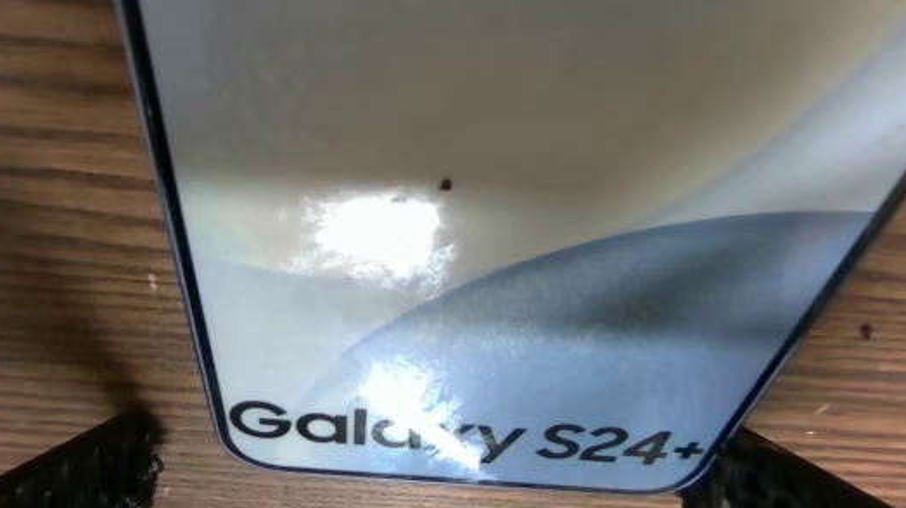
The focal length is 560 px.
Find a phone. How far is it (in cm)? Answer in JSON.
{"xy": [542, 152], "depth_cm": 5.6}
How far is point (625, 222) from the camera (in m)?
0.061
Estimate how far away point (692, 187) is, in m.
0.058
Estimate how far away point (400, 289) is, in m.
0.066
